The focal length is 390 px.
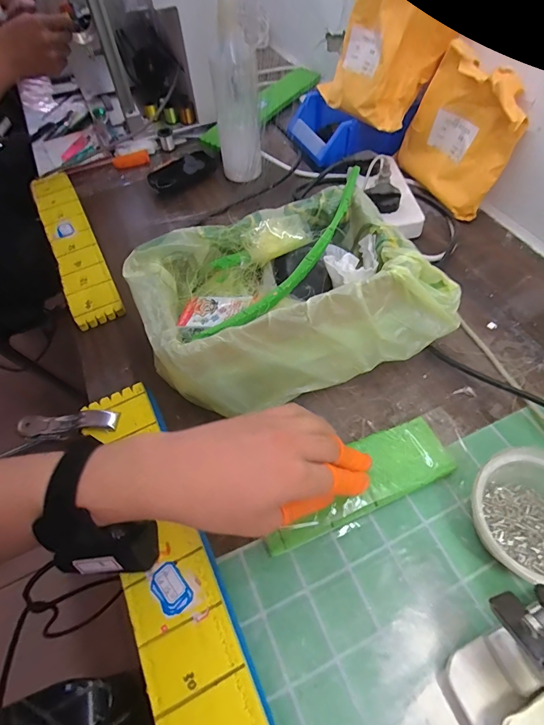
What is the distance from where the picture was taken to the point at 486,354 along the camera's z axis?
1.424ft

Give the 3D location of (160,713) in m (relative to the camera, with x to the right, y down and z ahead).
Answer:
(-0.073, 0.229, 0.271)

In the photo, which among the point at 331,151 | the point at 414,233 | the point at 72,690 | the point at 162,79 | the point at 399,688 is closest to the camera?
the point at 399,688

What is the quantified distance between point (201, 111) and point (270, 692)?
78.3cm

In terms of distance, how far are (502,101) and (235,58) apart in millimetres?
331

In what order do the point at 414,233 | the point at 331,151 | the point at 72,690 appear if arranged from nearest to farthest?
the point at 72,690, the point at 414,233, the point at 331,151

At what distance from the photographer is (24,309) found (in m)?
0.883

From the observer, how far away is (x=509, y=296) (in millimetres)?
477

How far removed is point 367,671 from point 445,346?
0.309 metres

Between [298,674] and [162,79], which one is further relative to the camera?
[162,79]

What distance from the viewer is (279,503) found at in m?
0.274

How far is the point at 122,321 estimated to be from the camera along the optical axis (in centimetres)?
49.0

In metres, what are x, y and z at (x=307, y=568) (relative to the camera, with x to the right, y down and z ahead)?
(0.029, 0.166, 0.329)

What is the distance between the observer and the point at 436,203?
0.575 metres

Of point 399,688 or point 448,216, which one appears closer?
point 399,688

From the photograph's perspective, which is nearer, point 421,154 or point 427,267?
point 427,267

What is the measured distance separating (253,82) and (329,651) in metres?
0.611

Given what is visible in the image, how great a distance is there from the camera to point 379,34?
0.493 m

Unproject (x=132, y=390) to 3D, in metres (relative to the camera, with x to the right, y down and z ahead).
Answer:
(-0.142, 0.028, 0.403)

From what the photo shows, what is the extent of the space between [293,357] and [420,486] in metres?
0.160

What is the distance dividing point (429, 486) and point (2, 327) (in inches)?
37.17

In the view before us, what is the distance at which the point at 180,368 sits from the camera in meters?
0.349

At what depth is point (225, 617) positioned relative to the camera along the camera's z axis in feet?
0.975
